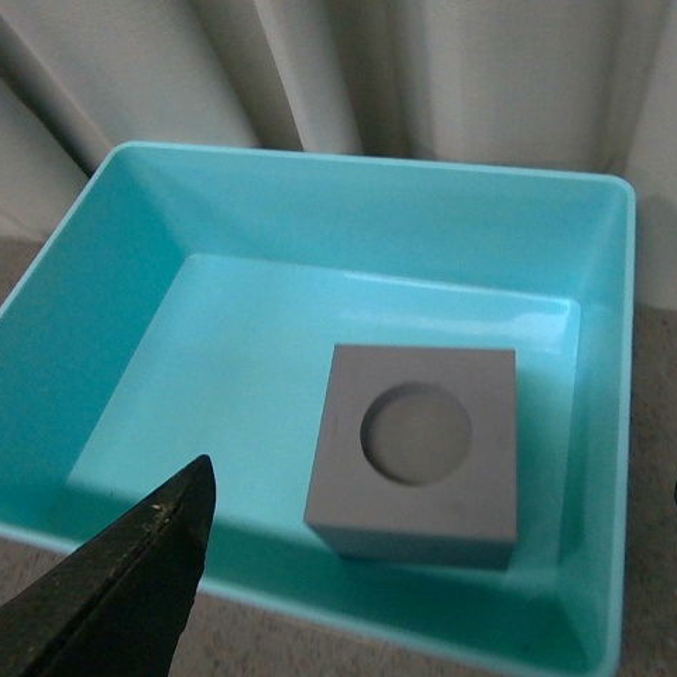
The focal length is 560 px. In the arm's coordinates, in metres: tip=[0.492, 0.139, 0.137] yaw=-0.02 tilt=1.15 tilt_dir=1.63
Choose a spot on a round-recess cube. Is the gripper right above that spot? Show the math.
Round-recess cube: pixel (487, 397)
Where the gripper would land: (468, 647)
Offset right in the picture ~ 0.017 m
Offset up in the picture ~ 0.093 m
Picture right, in the arm's axes = (cos(yaw), sin(yaw)) = (cos(-0.02), sin(-0.02)) = (1.000, -0.020)
Picture up, in the arm's axes = (-sin(yaw), cos(yaw)) = (0.020, 1.000)
Move = offset right * picture right + offset up * picture up = 0.017 * (1.000, -0.020) + 0.093 * (0.020, 1.000) = (0.019, 0.093) m
New position = tip + move = (0.492, 0.139) + (0.019, 0.093) = (0.511, 0.232) m
Distance to move = sqrt(0.019**2 + 0.093**2) = 0.095 m
Lined up (within 0.02 m)? 0.095 >= 0.02, so no
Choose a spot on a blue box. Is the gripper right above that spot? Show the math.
Blue box: pixel (361, 212)
Where the gripper would land: (468, 647)
Offset right in the picture ~ -0.050 m
Offset up in the picture ~ 0.237 m
Picture right, in the arm's axes = (cos(yaw), sin(yaw)) = (cos(-0.02), sin(-0.02)) = (1.000, -0.020)
Picture up, in the arm's axes = (-sin(yaw), cos(yaw)) = (0.020, 1.000)
Move = offset right * picture right + offset up * picture up = -0.050 * (1.000, -0.020) + 0.237 * (0.020, 1.000) = (-0.045, 0.238) m
New position = tip + move = (0.492, 0.139) + (-0.045, 0.238) = (0.447, 0.377) m
Distance to move = sqrt((-0.045)**2 + 0.238**2) = 0.242 m
Lined up (within 0.02 m)? 0.242 >= 0.02, so no
